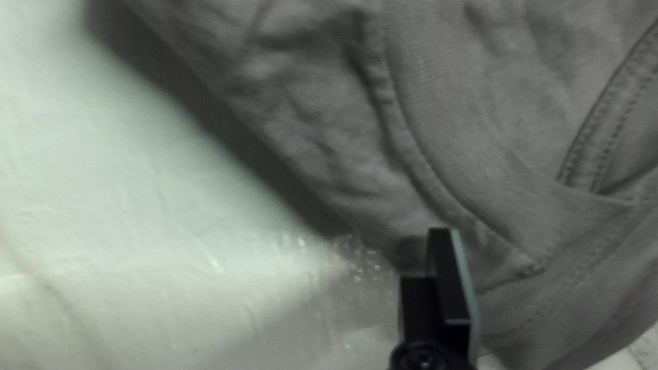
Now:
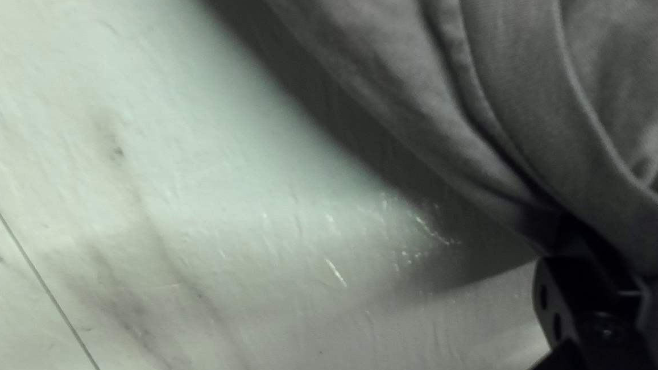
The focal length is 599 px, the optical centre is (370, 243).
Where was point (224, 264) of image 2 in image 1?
[76, 249]
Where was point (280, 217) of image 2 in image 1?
[139, 193]
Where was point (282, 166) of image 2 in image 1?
[139, 133]
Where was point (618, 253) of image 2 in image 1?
moved
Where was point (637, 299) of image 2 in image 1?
on the gripper
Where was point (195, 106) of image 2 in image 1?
[31, 61]
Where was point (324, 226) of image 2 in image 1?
[191, 203]
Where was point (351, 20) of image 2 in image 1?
moved
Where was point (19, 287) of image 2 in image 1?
out of view
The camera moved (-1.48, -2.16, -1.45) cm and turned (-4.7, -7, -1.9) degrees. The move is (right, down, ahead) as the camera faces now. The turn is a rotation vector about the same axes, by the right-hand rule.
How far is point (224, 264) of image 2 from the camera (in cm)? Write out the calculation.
In image 1: (76, 249)
Lens distortion: small
With the camera's turn undone = (76, 249) rotated by (4.7, 7, 1.9) degrees = (162, 193)
Disparity in y = 193 - 264 = -71 px
Pixels from centre = 193 - 243 = -50 px
Depth = (focal length × move down - pixels from centre × move ahead) / disparity = (599 × (-2.16) - (-50) × (-1.45)) / (-71) = (-1293.84 - 72.5) / (-71) = -1366.34 / (-71) = 19.2 cm
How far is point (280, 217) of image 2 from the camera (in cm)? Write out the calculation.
In image 1: (139, 193)
Lens distortion: small
With the camera's turn undone = (139, 193) rotated by (4.7, 7, 1.9) degrees = (220, 140)
Disparity in y = 140 - 217 = -77 px
Pixels from centre = 140 - 243 = -103 px
Depth = (focal length × move down - pixels from centre × move ahead) / disparity = (599 × (-2.16) - (-103) × (-1.45)) / (-77) = (-1293.84 - 149.35) / (-77) = -1443.19 / (-77) = 18.7 cm
